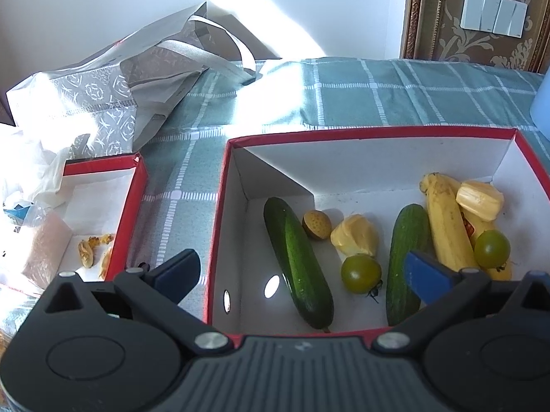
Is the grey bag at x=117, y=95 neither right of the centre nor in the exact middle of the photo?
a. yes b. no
a. yes
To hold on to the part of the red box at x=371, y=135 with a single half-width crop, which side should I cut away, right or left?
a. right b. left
b. left
